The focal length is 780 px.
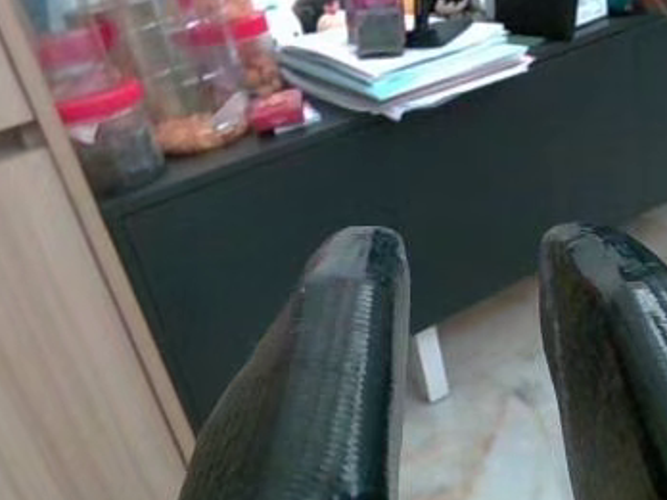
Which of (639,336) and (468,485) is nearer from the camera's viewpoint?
(639,336)

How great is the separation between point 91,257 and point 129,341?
0.09 meters

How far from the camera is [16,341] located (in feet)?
2.35

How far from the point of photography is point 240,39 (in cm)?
105.6

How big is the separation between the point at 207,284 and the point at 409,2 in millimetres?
537

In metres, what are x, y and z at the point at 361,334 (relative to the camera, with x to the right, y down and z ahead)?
(0.003, 0.007, 0.071)

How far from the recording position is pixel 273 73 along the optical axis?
111.1 centimetres

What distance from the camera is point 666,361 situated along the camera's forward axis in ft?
0.21

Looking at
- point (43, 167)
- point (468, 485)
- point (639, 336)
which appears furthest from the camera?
point (468, 485)

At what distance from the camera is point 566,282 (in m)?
0.08

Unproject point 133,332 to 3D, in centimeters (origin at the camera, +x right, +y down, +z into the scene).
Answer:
(-18.3, 7.4, 75.7)

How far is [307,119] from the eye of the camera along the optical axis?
986 millimetres

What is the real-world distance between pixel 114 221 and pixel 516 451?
0.68 metres

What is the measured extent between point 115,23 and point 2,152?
33.3cm

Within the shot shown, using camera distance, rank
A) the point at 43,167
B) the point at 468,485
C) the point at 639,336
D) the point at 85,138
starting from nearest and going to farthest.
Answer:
the point at 639,336 → the point at 43,167 → the point at 85,138 → the point at 468,485

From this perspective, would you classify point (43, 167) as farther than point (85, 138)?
No

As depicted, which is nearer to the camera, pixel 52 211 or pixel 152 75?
pixel 52 211

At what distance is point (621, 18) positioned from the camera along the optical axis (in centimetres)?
110.0

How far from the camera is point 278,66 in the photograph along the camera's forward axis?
1.13 meters

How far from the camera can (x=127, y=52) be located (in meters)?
0.95

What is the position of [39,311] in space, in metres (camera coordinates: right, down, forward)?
(-0.252, 0.051, 0.716)

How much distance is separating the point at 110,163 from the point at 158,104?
115mm

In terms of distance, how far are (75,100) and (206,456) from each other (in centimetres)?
87.3
